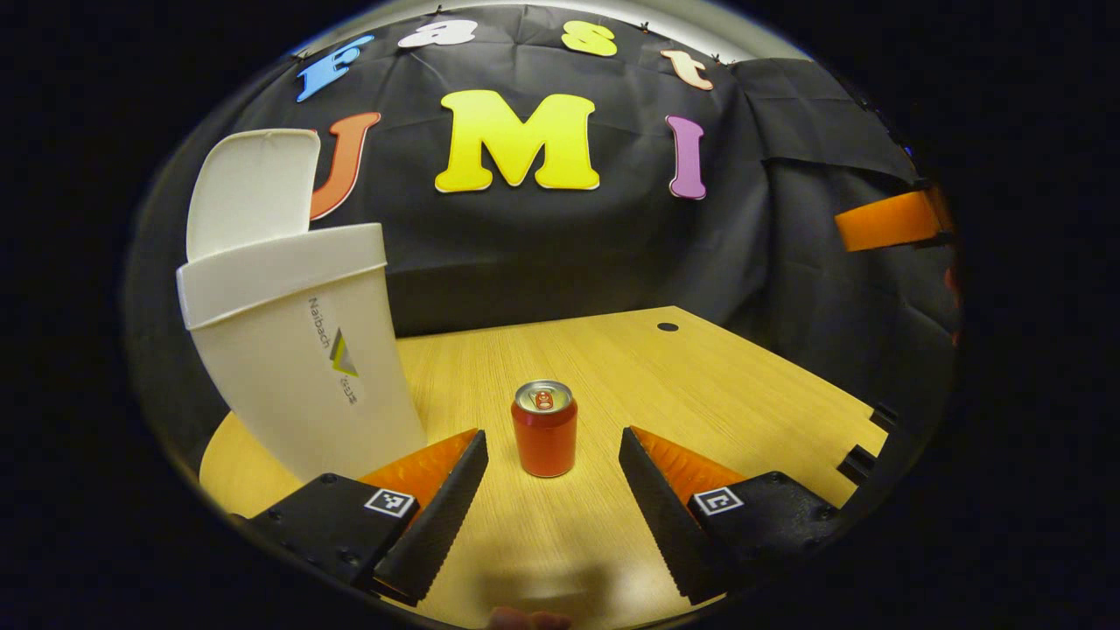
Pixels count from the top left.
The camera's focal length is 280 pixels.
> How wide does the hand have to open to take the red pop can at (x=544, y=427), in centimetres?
5.6 cm
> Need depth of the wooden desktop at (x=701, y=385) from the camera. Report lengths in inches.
16.2 in
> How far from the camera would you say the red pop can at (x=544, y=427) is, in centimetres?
22.6 cm
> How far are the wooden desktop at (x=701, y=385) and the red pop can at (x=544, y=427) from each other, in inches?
12.2 in
